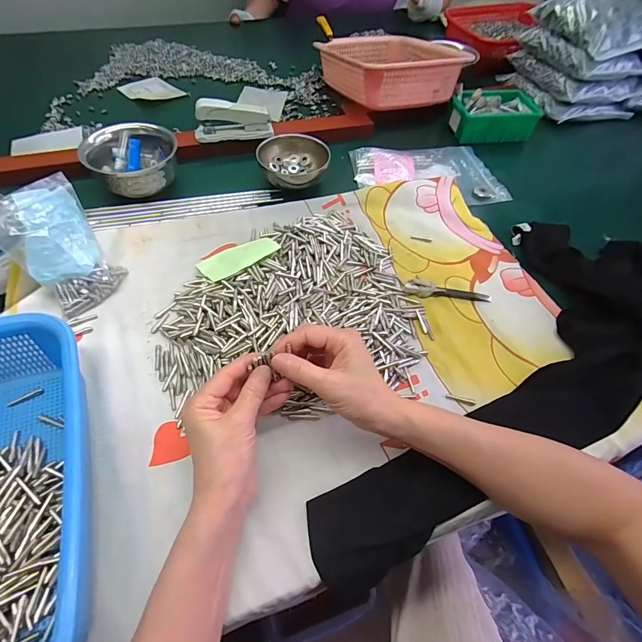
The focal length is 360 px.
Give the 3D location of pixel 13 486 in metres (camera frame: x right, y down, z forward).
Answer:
(-0.250, 0.135, 0.296)

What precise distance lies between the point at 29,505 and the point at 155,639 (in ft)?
0.515

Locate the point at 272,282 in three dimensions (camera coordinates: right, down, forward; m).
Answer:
(-0.057, -0.046, 0.428)

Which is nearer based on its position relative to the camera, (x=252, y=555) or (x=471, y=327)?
(x=252, y=555)

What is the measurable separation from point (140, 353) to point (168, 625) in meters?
0.244

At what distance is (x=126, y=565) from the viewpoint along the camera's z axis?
27.8 centimetres

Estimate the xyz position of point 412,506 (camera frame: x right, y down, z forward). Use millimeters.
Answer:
(77, 157, 307)

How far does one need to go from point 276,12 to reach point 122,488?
1344 millimetres

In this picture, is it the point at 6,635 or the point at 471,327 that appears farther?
the point at 471,327

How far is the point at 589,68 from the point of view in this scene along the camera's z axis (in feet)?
2.072

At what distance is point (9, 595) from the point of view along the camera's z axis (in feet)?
0.839

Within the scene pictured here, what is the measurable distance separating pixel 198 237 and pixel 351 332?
0.293 metres

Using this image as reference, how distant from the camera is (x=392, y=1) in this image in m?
1.075

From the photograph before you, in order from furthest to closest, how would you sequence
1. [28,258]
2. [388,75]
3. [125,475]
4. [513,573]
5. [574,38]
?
[513,573], [574,38], [388,75], [28,258], [125,475]

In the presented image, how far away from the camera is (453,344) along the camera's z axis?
0.407m

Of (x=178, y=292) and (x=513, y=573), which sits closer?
(x=178, y=292)

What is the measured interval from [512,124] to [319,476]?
2.233 ft

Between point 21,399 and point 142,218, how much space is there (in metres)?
0.269

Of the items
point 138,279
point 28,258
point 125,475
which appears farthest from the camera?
point 138,279

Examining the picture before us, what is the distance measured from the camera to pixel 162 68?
76.1 centimetres

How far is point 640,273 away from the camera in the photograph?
438 millimetres

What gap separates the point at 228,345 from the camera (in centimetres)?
37.7

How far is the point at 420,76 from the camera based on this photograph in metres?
0.597
